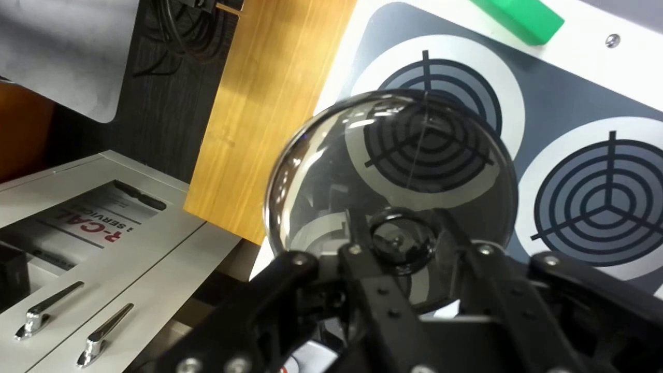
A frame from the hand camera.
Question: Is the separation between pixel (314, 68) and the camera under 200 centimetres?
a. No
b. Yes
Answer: b. Yes

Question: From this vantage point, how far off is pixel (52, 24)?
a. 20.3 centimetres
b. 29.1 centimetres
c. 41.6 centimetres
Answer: c. 41.6 centimetres

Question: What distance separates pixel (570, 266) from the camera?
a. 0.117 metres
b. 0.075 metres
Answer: a. 0.117 metres

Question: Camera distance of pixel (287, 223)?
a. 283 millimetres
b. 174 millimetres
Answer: b. 174 millimetres

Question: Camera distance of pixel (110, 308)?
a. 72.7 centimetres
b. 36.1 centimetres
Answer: a. 72.7 centimetres

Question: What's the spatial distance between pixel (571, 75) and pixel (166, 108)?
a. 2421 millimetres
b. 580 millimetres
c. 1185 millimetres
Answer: c. 1185 millimetres

